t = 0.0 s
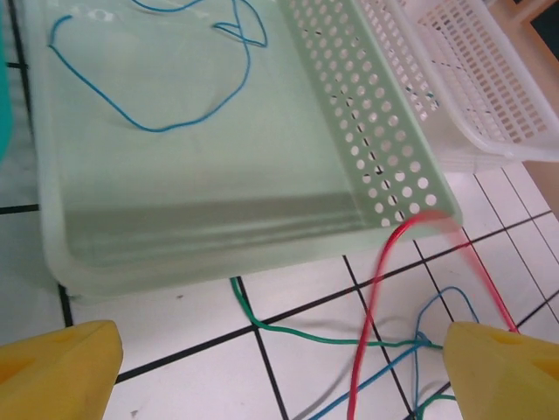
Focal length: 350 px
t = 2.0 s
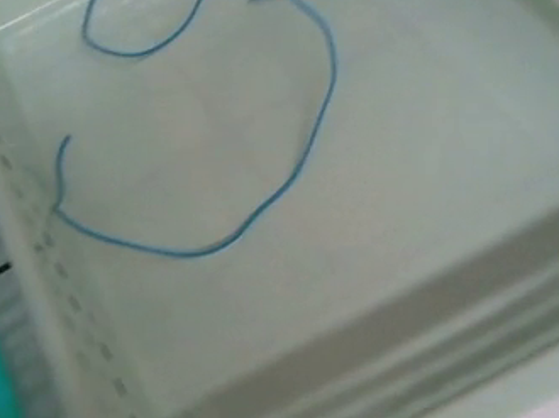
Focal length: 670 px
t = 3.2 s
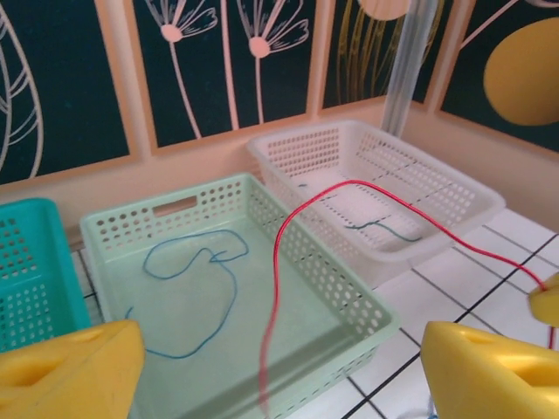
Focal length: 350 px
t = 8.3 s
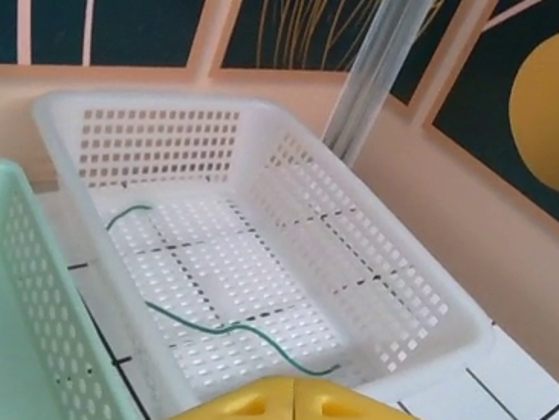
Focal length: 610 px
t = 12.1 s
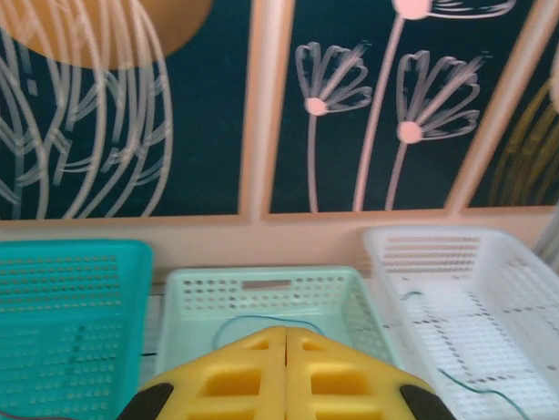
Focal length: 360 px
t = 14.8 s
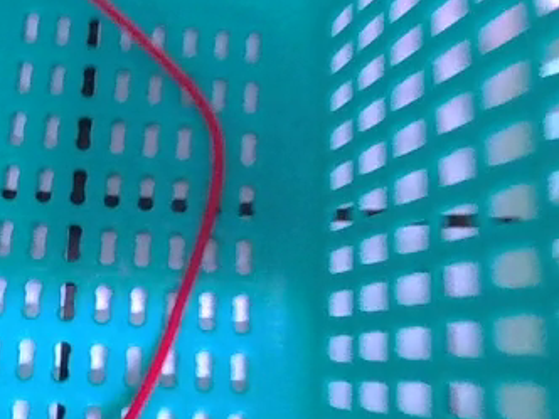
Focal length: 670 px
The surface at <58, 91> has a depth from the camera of 179 millimeters.
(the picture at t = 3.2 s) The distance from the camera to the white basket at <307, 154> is 680 millimeters.
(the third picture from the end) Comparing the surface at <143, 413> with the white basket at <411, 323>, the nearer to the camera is the surface at <143, 413>.
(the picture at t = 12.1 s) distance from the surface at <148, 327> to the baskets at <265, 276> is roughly 170 millimeters
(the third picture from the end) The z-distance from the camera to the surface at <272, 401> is 83 millimeters.
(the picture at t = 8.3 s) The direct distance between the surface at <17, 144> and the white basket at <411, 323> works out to 387 millimeters.
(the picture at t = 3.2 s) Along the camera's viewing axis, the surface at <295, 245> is 481 millimeters out.
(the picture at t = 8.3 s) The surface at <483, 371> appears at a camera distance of 580 millimeters.
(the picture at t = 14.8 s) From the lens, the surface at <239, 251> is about 178 millimeters away.
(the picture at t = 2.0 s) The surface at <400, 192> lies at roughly 293 millimeters from the camera.
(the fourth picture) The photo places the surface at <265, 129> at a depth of 630 millimeters.
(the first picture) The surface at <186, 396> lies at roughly 186 millimeters from the camera.
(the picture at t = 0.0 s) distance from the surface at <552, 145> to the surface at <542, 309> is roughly 200 millimeters
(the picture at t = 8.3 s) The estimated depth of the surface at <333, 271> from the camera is 569 millimeters.
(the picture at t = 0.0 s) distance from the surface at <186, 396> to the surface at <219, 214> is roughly 113 millimeters
